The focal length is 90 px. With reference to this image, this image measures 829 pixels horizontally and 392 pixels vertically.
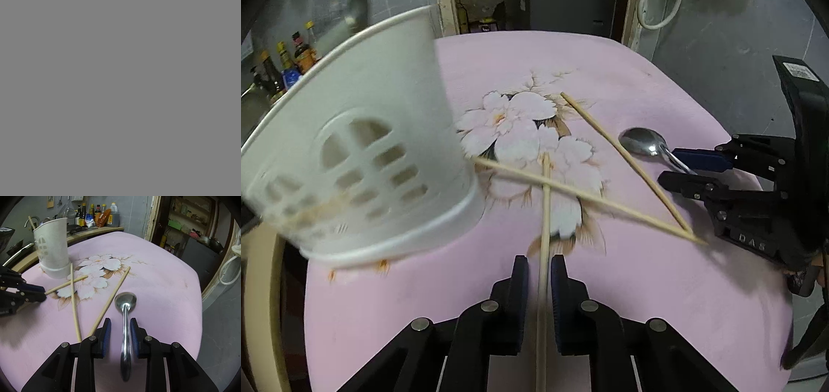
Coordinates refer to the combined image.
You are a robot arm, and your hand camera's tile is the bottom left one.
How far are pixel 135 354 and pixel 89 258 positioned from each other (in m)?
0.243

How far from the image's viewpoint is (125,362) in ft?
0.286

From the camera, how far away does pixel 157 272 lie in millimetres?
215

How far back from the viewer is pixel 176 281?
0.651 feet

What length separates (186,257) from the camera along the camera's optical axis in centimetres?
79.1

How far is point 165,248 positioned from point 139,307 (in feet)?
6.096

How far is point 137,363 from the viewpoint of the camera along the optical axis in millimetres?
90

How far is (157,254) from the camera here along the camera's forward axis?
28.6 cm

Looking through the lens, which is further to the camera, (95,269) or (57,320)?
(95,269)

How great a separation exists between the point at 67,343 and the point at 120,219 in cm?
92.7

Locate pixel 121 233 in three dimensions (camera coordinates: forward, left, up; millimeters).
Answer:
(406, -12, 331)

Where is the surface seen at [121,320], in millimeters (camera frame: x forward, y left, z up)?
(128, -2, -34)

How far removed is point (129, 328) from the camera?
4.69 inches

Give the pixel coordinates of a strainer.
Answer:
(68,211)

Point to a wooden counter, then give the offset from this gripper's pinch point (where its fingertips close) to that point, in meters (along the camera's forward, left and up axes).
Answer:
[93,231], offset (0.360, 0.174, 0.469)

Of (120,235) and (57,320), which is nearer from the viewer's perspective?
(57,320)

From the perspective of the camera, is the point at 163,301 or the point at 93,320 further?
the point at 163,301

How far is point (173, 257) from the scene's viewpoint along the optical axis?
0.300 metres

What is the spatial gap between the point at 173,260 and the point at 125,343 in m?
0.329
